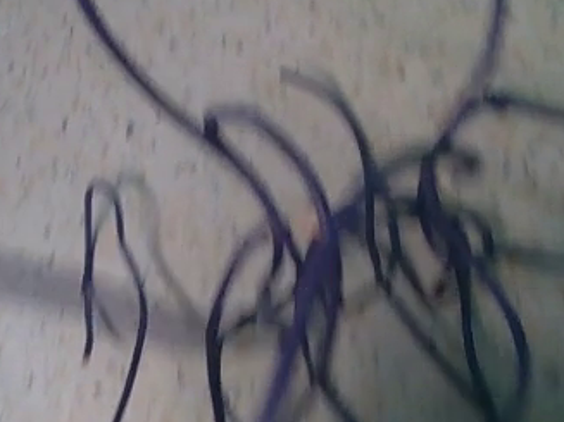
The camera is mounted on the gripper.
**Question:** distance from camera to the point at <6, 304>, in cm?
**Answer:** 19.8

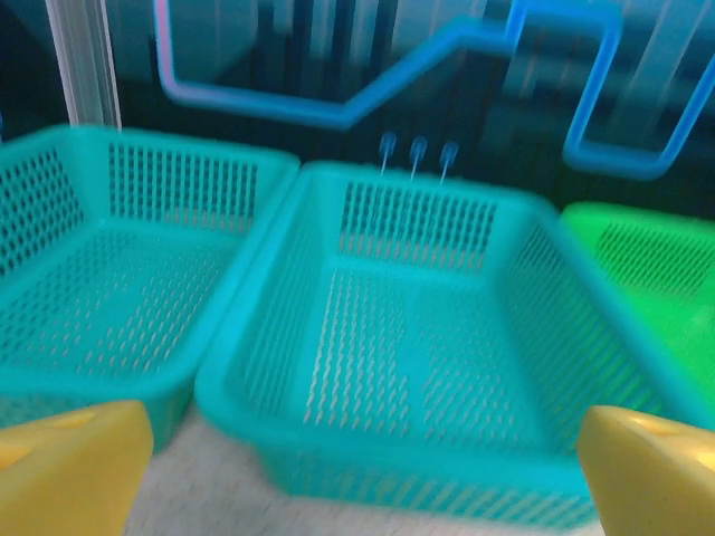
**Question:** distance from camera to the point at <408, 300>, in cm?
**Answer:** 46.0

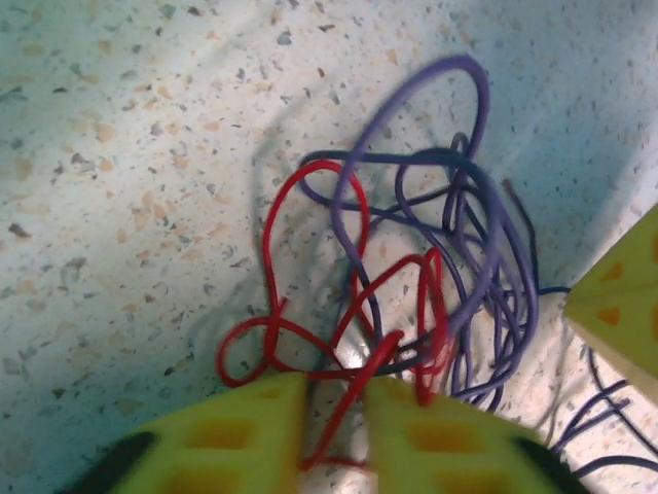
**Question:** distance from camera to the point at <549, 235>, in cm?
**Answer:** 12.5

